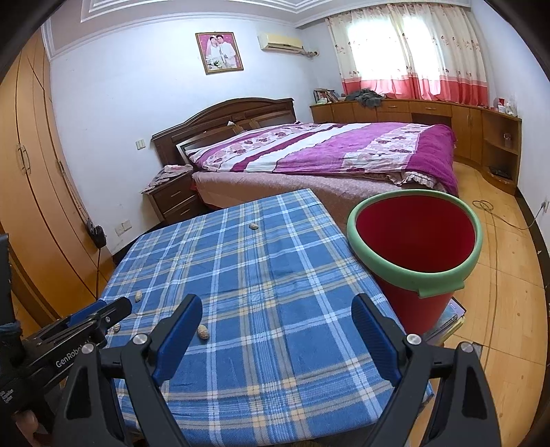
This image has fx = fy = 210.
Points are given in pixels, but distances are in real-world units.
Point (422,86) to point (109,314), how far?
Around 354 cm, point to point.
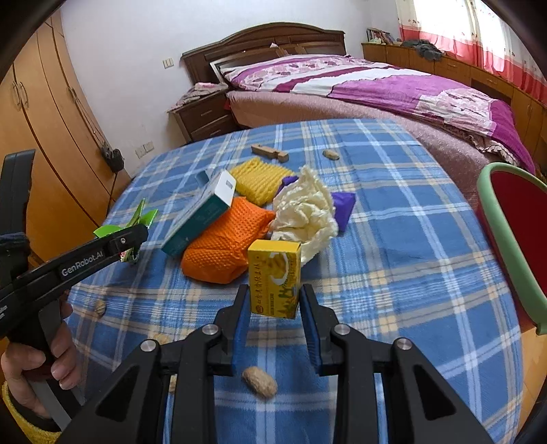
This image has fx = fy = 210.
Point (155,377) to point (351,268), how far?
Around 15 cm, point to point.
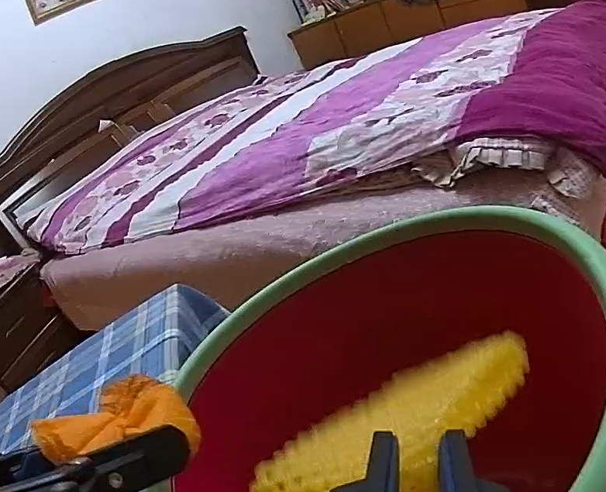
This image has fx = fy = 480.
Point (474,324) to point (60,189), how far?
Around 219 cm, point to point.
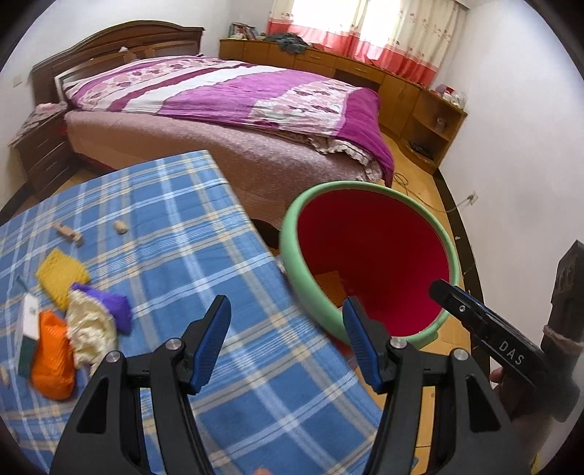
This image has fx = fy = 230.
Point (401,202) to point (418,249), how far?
Around 8 cm, point to point.
